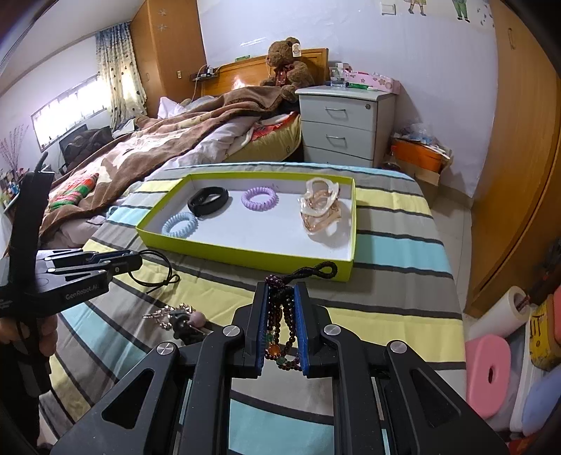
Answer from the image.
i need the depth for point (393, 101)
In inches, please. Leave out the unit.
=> 34.8
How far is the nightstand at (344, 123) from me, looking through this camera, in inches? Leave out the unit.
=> 33.1
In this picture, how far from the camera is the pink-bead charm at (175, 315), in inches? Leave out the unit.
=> 7.0
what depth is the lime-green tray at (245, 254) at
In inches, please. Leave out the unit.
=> 8.1
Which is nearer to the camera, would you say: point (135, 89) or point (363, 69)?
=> point (363, 69)
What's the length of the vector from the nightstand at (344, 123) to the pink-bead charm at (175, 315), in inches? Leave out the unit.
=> 37.8
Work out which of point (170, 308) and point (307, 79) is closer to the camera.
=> point (170, 308)
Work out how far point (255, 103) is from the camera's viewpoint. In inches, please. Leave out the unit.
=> 37.5
